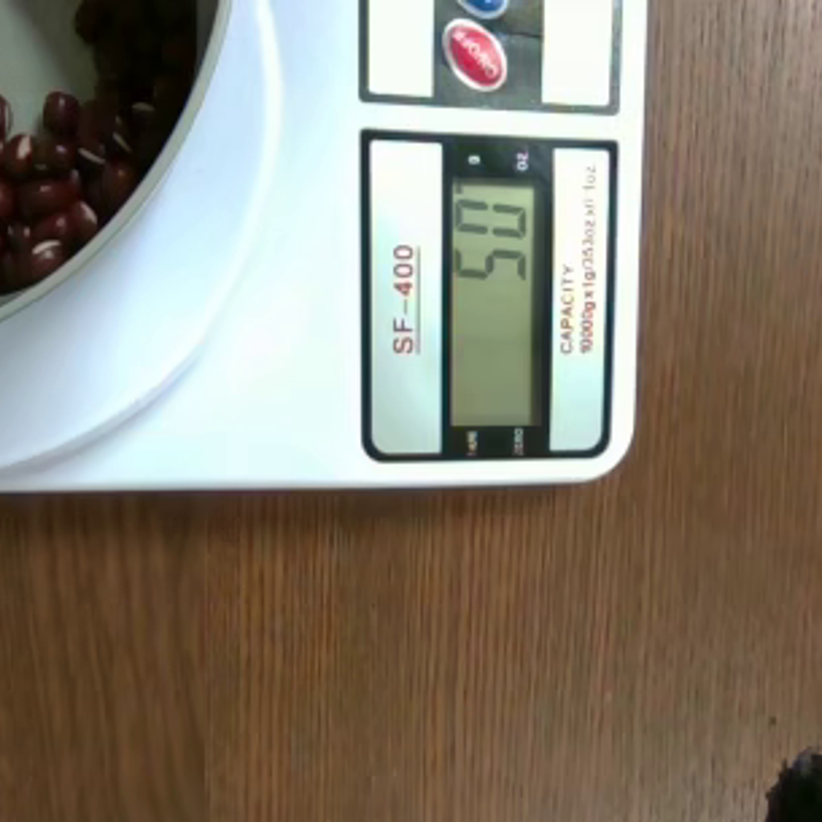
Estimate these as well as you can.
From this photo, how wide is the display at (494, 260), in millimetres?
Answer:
19 millimetres.
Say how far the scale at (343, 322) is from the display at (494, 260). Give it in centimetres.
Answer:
3.5 centimetres.
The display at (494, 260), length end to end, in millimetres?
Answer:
52 millimetres.
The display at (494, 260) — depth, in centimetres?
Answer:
18.8 centimetres.
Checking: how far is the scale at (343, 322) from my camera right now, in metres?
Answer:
0.184 metres.
